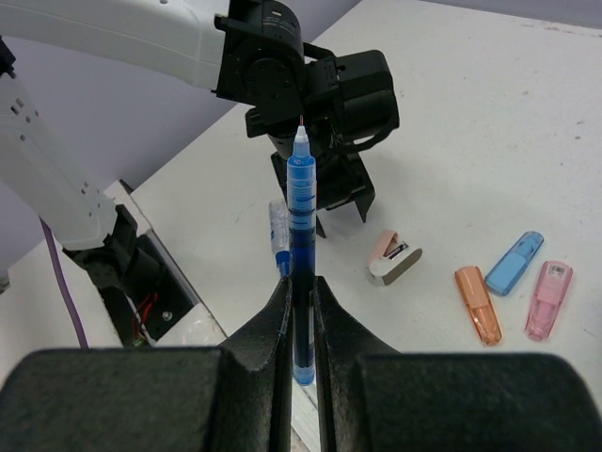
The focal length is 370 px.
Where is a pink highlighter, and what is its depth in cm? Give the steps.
Pixel: (555, 277)
Edge pixels: (534, 340), (560, 262)
Apparent size = sqrt((560 - 534)**2 + (340 - 262)**2) = 82 px
Real size ~ 8.5 cm
Depth = focal length * real size / apparent size = 370 * 8.5 / 82 = 38.4 cm
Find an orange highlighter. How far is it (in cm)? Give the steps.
Pixel: (468, 277)
Edge pixels: (464, 266), (494, 344)
Apparent size = sqrt((494 - 464)**2 + (344 - 266)**2) = 84 px
Real size ~ 8.5 cm
Depth = focal length * real size / apparent size = 370 * 8.5 / 84 = 37.4 cm
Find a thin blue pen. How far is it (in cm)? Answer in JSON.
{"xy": [302, 164], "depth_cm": 11.5}
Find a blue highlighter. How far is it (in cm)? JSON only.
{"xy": [504, 275], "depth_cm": 38.9}
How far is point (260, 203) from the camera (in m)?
0.588
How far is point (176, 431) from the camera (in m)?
0.029
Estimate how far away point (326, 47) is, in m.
0.776
